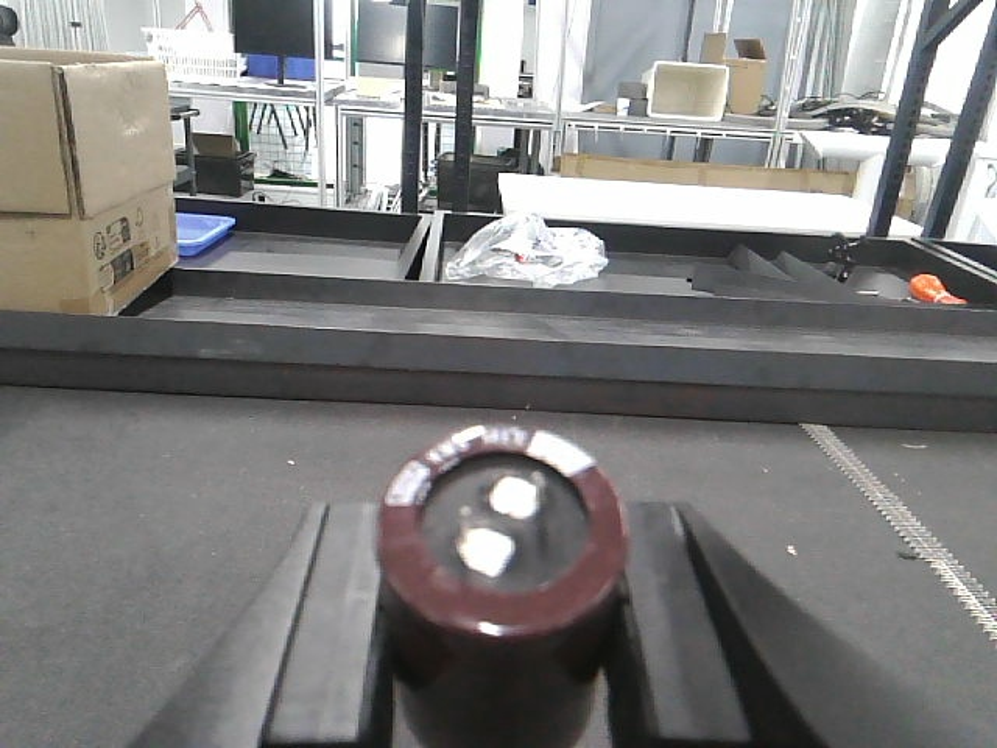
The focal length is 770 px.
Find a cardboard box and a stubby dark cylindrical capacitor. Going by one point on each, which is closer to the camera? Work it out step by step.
Cardboard box: at (88, 222), depth ≈ 73.0 cm
Stubby dark cylindrical capacitor: at (503, 538), depth ≈ 9.2 cm
Comparison: 9.2 < 73.0
Closer to the camera: stubby dark cylindrical capacitor
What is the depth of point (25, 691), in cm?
41.9
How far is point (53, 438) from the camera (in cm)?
65.9
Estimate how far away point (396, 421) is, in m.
0.728
